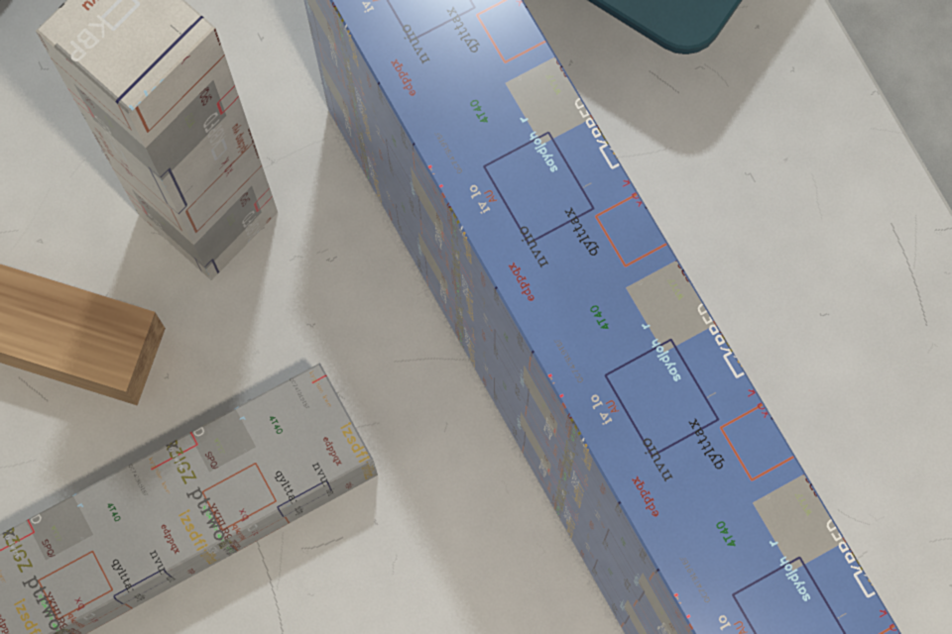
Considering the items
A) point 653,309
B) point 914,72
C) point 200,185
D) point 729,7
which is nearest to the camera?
point 653,309

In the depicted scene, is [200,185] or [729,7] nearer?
[200,185]

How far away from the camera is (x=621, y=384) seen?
2.246 feet

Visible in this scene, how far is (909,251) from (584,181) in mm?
238

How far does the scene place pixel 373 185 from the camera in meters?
0.888

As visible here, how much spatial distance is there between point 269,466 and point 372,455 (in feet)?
0.180

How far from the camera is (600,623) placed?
33.57 inches

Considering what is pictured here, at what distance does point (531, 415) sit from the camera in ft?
2.548

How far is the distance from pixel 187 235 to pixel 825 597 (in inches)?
11.61

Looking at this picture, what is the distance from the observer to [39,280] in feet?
2.818

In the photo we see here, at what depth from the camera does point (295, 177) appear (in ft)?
2.947

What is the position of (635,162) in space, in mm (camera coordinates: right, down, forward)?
(67, -65, 899)

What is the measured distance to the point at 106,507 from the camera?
827mm

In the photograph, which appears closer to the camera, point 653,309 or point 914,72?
point 653,309

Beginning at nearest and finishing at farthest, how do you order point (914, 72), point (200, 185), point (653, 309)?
point (653, 309) → point (200, 185) → point (914, 72)

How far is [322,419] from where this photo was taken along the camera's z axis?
83.5 cm

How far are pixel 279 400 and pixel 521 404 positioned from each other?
0.106 meters

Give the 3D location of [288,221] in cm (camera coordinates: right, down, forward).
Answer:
(-7.9, -4.0, 89.4)

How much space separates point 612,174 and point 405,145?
7.3 centimetres

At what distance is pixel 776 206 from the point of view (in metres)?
0.894

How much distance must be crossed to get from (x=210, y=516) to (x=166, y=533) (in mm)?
18

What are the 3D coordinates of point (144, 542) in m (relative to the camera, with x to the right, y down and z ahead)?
(-0.128, 0.087, 0.824)
